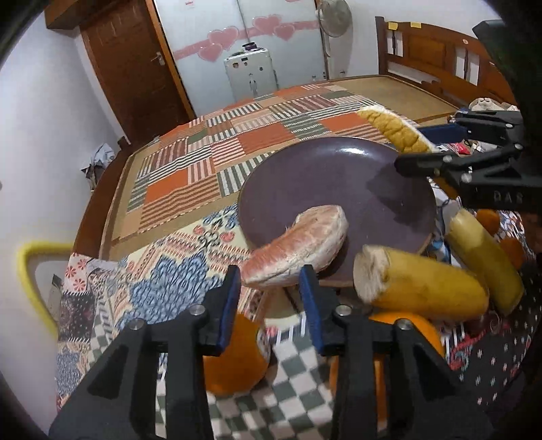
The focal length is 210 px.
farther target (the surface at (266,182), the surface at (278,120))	The surface at (278,120)
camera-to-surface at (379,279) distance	9.6 centimeters
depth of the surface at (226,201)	53.3 centimeters
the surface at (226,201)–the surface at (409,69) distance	153.1 centimeters
